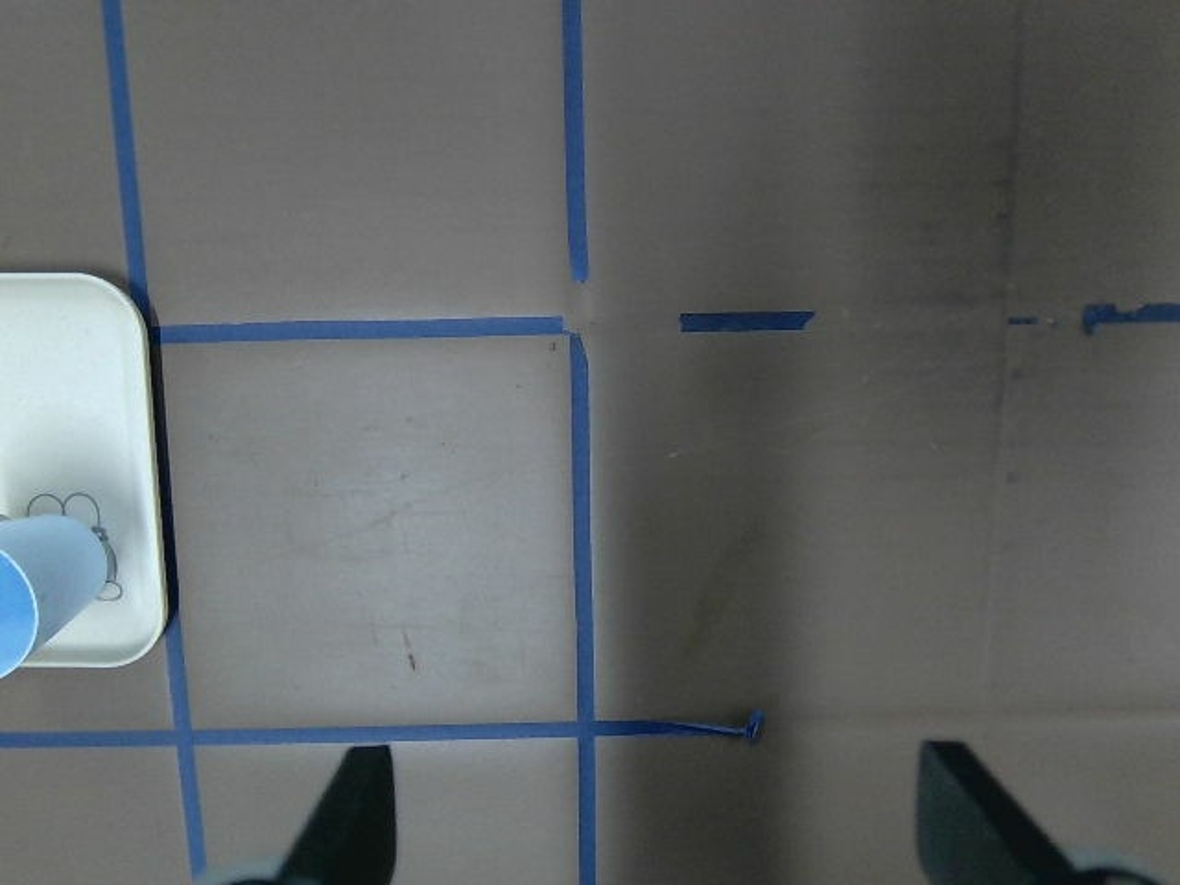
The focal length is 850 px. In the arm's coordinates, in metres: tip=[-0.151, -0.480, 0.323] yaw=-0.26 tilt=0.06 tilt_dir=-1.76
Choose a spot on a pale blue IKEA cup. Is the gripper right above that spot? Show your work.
Pale blue IKEA cup: at (50, 557)
Where the gripper would land: (614, 454)
Gap right in the picture ≈ -0.288 m
Gap up in the picture ≈ -0.040 m
Picture right, in the arm's axes = (cos(yaw), sin(yaw)) = (cos(-0.26), sin(-0.26)) = (0.966, -0.257)
Picture up, in the arm's axes = (-sin(yaw), cos(yaw)) = (0.257, 0.966)
Move = gap right × picture right + gap up × picture up = -0.288 × (0.966, -0.257) + (-0.040) × (0.257, 0.966) = (-0.288, 0.035) m
Target = tip + move = (-0.151, -0.480) + (-0.288, 0.035) = (-0.439, -0.445) m
Length of the move = √((-0.288)² + 0.035²) = 0.290 m
Lined up (within 0.02 m)? 0.290 ≥ 0.02, so no
